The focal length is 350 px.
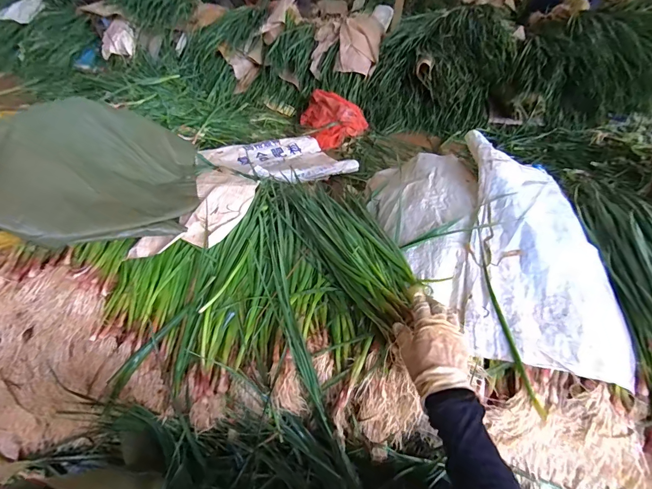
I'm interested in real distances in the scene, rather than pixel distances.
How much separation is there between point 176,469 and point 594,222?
3.267 feet

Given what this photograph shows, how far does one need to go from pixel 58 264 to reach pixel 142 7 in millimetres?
1937

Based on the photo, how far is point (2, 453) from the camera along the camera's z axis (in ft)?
2.35

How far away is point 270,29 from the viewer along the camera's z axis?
6.209 ft

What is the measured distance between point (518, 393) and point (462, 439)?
248mm

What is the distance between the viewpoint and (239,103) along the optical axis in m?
2.00

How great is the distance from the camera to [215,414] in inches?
23.45

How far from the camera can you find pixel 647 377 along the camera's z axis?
0.57 metres

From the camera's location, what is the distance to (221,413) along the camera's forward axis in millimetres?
613

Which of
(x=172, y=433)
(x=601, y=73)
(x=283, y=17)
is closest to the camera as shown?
(x=172, y=433)

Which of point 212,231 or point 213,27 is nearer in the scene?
point 212,231

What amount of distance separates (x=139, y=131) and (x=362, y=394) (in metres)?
0.73

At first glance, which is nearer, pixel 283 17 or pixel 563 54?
pixel 563 54

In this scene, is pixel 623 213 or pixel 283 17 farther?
pixel 283 17

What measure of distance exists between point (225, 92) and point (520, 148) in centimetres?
159.2

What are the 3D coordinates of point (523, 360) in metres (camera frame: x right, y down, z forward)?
(0.321, 0.189, 0.562)

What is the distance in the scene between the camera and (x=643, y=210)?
737 mm

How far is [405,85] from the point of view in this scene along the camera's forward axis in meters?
1.82

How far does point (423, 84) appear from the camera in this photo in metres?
1.78

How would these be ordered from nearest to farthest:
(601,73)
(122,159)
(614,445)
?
(614,445), (122,159), (601,73)

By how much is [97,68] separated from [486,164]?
2.45m

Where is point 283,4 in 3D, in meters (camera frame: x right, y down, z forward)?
(-0.253, -1.404, 2.028)

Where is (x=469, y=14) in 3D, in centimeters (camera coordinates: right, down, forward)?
(72.1, -115.8, 174.4)
